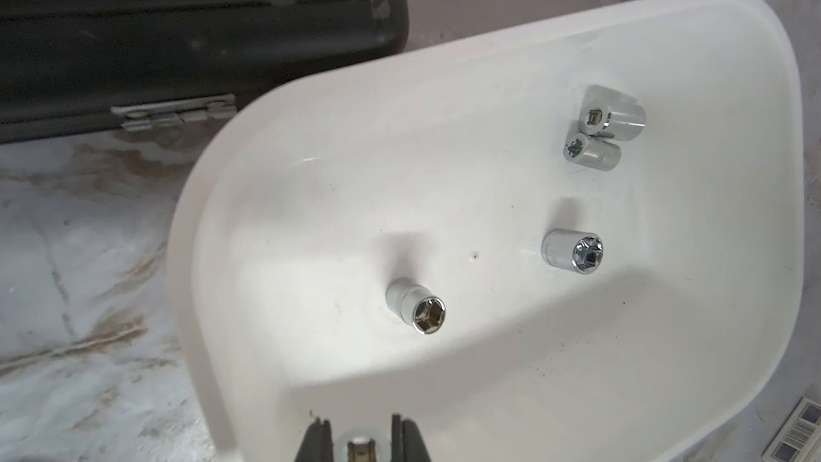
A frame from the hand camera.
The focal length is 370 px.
Estimate the camera's range to the small chrome socket at pixel x=570, y=249. Roughly is fine. Reply in plain English. -> Measured from the camera, the small chrome socket at pixel x=570, y=249 is 7 in away.
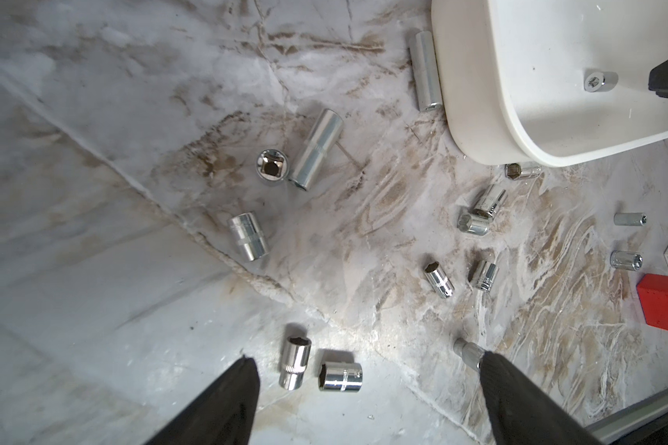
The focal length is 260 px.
Estimate the camera's range to the small chrome socket at pixel x=438, y=280. Roughly is fine. Reply in plain English. -> Measured from the camera, the small chrome socket at pixel x=438, y=280 is 8 in away.
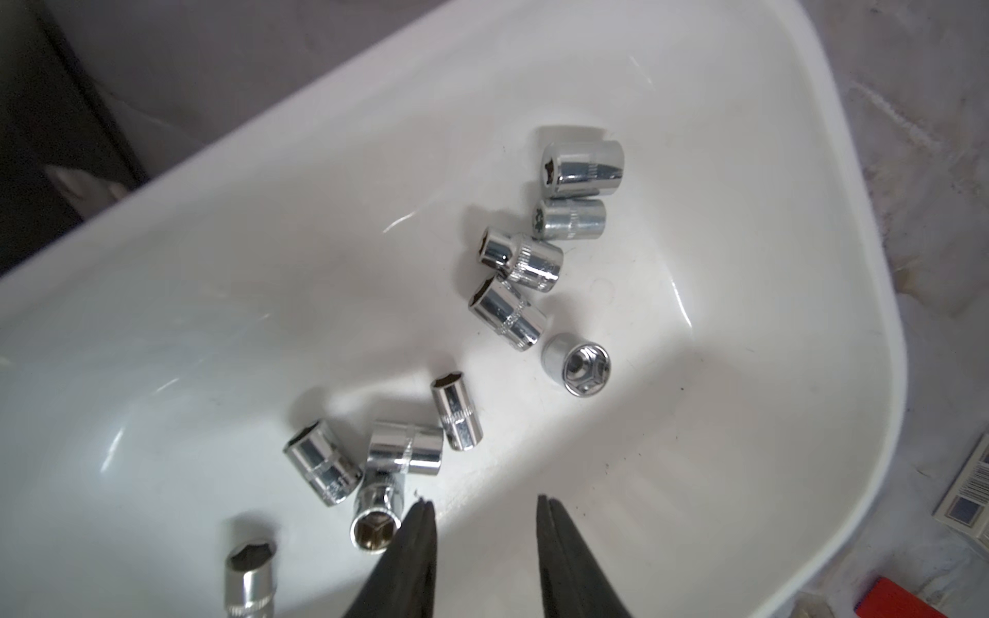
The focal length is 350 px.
Estimate the camera's range to the long chrome socket at pixel x=499, y=305. Roughly is fine. Reply in plain English. -> Measured from the camera, the long chrome socket at pixel x=499, y=305 is 5 in away.
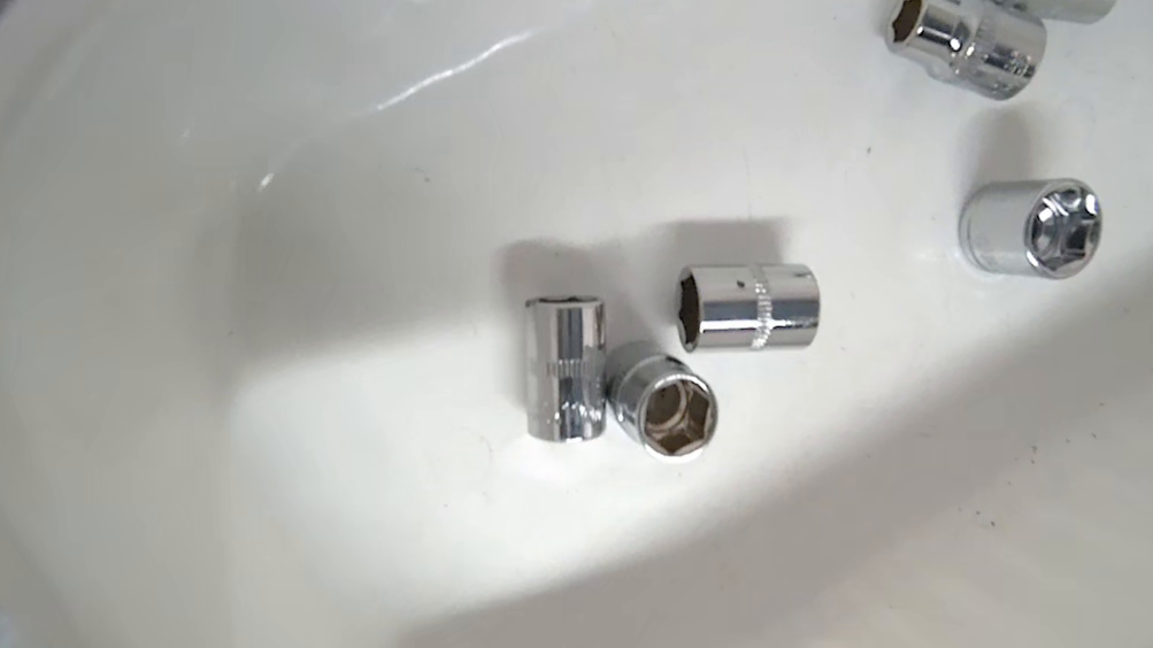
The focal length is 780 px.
Estimate the camera's range to the short socket at pixel x=746, y=303. Roughly is fine. Reply in plain English. -> Measured from the camera, the short socket at pixel x=746, y=303 is 6 in away.
